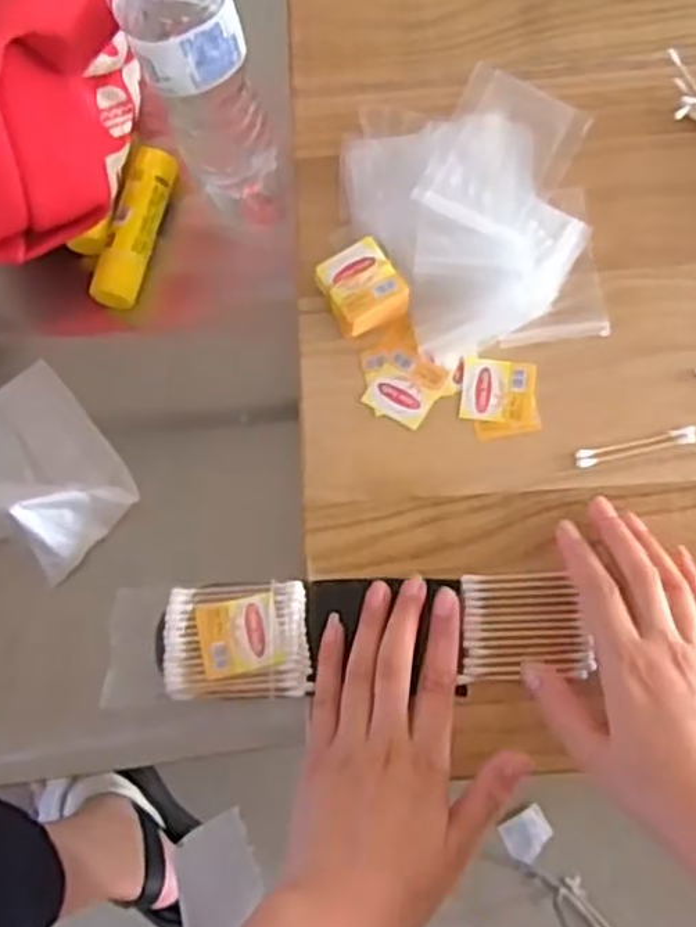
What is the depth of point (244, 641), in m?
0.47
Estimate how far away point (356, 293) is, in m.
0.53
